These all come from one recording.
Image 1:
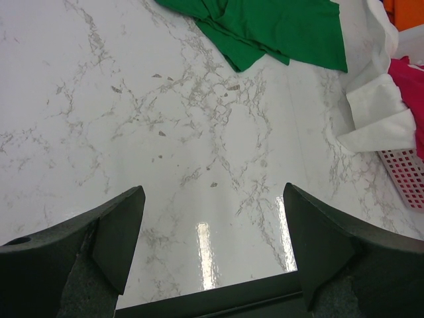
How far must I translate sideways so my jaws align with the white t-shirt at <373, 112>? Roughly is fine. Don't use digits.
Right: twenty-seven centimetres.
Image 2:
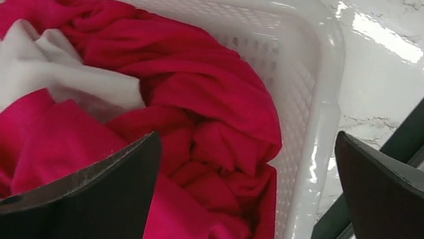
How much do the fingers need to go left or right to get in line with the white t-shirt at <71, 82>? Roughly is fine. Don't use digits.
Left: thirteen centimetres.
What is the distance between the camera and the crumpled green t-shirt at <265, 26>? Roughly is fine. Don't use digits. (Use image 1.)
Forty-eight centimetres.
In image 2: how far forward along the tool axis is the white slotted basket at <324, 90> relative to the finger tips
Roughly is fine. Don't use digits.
Four centimetres.
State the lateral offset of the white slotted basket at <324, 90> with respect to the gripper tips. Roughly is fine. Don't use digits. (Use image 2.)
Right: five centimetres.
